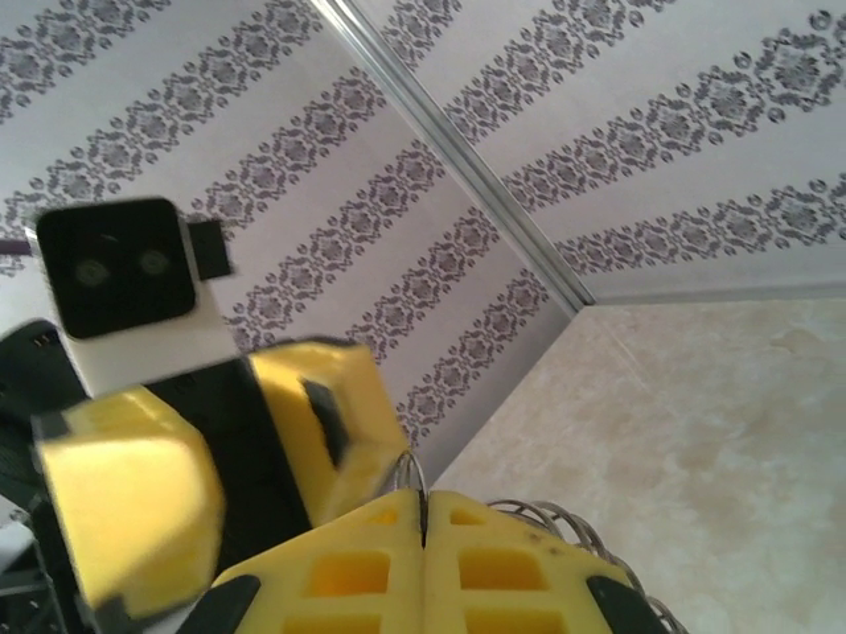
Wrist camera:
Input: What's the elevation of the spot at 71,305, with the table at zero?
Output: 39.3 centimeters
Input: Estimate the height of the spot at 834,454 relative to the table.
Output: 0.0 centimeters
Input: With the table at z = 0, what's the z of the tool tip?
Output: 30.7 centimeters
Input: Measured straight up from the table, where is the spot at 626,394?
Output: 0.0 centimeters
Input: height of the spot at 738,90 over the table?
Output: 20.8 centimeters
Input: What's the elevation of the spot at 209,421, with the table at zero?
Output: 33.8 centimeters
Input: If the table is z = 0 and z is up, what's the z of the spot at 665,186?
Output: 14.1 centimeters
